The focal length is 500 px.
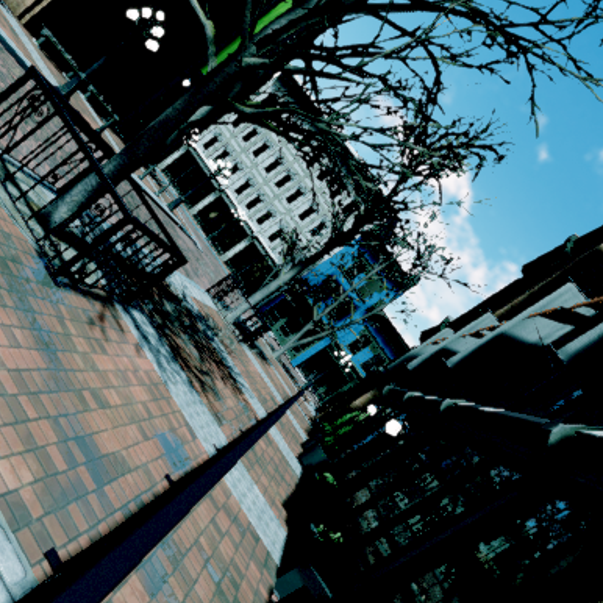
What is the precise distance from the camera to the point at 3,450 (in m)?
2.55

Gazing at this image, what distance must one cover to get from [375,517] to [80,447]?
6.00 m

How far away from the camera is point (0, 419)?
2.69m

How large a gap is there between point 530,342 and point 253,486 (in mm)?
6749

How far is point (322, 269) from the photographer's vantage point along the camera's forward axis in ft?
133

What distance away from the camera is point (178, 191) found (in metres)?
42.8

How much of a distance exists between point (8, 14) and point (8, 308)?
15.5 metres

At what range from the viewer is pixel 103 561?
1.07 meters

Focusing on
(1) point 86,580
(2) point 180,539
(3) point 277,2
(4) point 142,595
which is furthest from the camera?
(3) point 277,2

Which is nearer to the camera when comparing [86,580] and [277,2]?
[86,580]

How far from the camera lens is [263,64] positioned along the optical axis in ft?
16.5

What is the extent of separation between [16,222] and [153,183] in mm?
22364

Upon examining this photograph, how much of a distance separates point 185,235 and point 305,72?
21101 mm

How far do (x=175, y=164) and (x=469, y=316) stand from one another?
30291 mm

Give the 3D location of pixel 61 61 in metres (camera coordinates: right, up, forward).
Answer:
(-9.28, 9.18, 18.69)

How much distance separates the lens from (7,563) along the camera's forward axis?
2.06 meters

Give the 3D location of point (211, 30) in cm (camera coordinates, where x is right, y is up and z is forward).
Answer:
(-100, 285, 544)

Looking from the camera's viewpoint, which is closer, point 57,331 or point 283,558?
point 57,331

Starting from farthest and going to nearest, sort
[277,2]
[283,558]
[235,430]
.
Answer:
[277,2] → [235,430] → [283,558]

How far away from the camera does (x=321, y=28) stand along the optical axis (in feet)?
14.7

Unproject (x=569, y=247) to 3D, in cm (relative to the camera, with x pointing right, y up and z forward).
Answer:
(1251, 244, 2658)

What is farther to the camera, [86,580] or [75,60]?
[75,60]

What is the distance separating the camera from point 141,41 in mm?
20601
